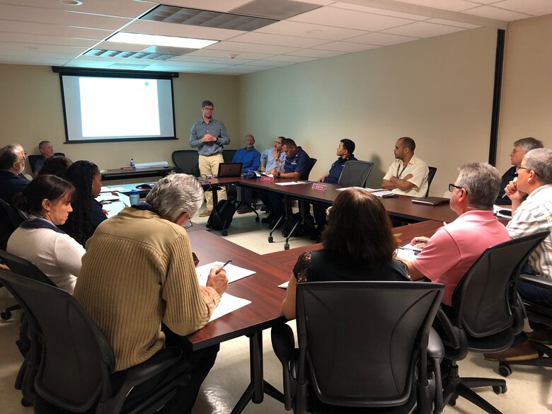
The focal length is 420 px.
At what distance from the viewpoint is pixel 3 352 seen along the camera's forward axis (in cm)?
263

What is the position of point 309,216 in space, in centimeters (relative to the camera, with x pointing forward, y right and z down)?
(514, 42, 11)

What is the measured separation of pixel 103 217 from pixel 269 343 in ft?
4.33

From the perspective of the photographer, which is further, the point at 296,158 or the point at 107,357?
the point at 296,158

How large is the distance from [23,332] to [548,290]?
8.28 feet

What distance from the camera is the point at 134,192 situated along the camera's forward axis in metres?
4.25

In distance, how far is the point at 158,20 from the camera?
382 cm

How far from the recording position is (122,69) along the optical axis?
7090 mm

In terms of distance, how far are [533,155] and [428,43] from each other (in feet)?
10.3

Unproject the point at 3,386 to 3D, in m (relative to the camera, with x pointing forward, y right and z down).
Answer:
(2.28, -1.49, 0.99)

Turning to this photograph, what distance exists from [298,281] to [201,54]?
16.4ft

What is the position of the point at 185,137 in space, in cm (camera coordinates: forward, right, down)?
(816, -177, -136)

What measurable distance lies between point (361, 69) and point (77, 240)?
4643mm

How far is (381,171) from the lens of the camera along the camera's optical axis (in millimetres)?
5797

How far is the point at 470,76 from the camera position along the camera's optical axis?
4.59 metres

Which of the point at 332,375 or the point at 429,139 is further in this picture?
the point at 429,139

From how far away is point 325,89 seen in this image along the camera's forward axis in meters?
6.47

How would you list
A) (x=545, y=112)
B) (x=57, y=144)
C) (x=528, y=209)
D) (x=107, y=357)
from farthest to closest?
(x=57, y=144) → (x=545, y=112) → (x=528, y=209) → (x=107, y=357)

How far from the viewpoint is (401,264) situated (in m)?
1.47

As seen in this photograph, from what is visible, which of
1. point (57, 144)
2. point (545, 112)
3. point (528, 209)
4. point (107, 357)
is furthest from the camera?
point (57, 144)

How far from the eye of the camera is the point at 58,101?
22.9 feet

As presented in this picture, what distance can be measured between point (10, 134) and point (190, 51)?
3.46 meters
